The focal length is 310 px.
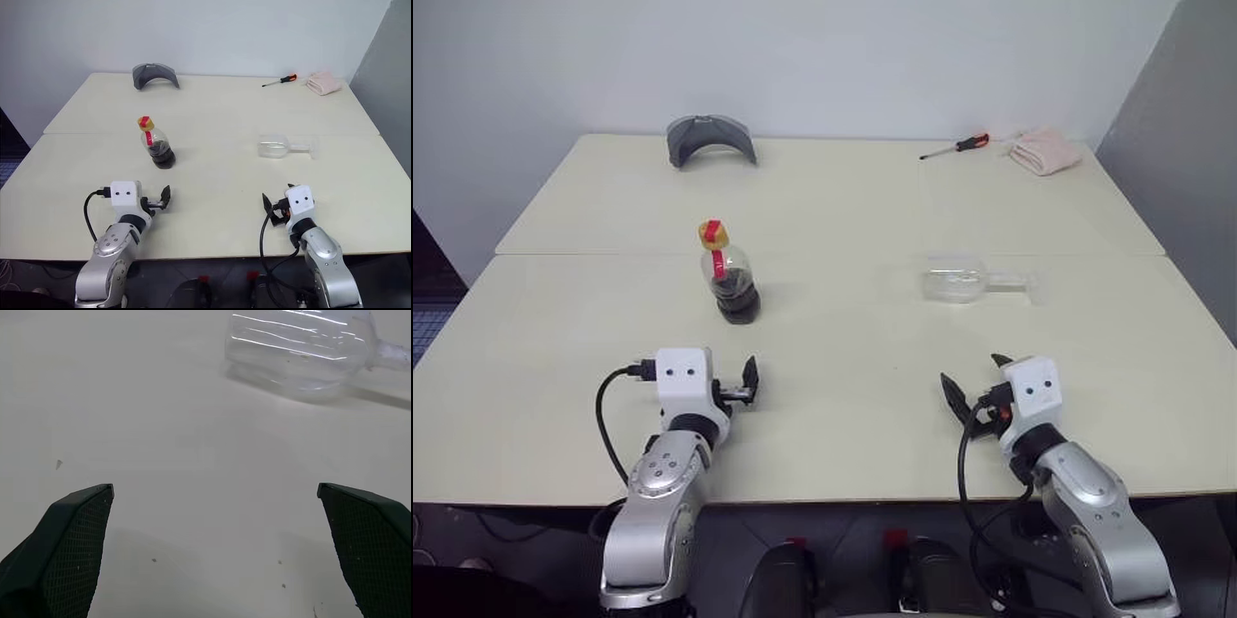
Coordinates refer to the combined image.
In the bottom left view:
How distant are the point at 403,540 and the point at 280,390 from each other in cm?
15.9

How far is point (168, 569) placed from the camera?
11.4 centimetres

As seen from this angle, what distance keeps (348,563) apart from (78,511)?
74 millimetres

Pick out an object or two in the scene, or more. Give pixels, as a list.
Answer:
- glass bowl (298, 340)

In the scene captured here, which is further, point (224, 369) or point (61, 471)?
point (224, 369)

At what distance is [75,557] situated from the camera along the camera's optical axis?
69mm

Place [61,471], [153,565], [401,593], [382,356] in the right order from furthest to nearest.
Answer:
[382,356] > [61,471] > [153,565] > [401,593]

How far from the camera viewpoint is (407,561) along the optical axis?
0.067 metres

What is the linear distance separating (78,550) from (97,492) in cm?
2.1

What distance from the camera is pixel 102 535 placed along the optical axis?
8.9 cm

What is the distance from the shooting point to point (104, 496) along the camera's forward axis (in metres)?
0.092

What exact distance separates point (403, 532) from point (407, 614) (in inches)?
0.65

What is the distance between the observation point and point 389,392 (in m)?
0.222

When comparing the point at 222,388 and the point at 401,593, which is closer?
the point at 401,593

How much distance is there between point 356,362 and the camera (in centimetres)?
20.1

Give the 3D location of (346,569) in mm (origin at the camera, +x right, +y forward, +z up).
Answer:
(39, 89, -29)

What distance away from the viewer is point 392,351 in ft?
0.632

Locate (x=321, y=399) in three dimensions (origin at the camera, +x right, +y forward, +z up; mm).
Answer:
(77, 213, 44)
